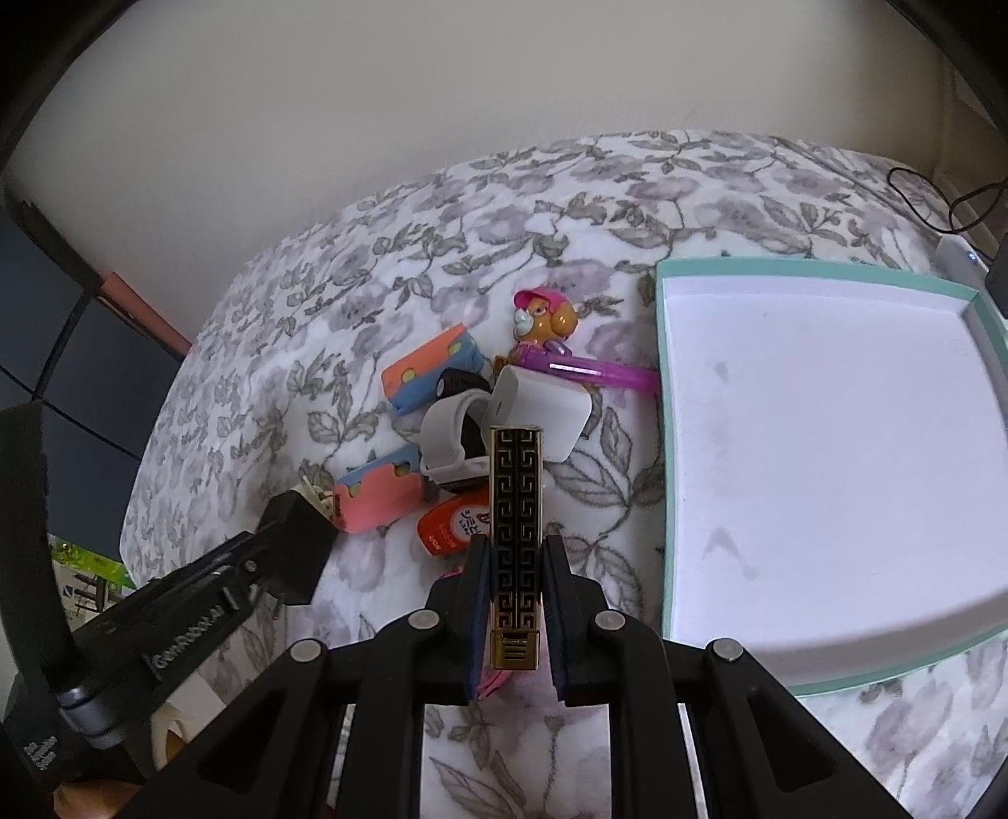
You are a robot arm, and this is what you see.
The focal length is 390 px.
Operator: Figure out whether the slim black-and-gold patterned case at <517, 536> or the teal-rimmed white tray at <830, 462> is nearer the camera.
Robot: The slim black-and-gold patterned case
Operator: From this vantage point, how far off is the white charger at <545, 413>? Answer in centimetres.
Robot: 17.8 centimetres
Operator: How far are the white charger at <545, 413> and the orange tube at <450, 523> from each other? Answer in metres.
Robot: 0.073 metres
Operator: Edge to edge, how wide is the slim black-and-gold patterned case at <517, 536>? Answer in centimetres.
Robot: 1.4 centimetres
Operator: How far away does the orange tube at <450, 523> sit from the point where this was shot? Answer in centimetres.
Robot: 19.2 centimetres
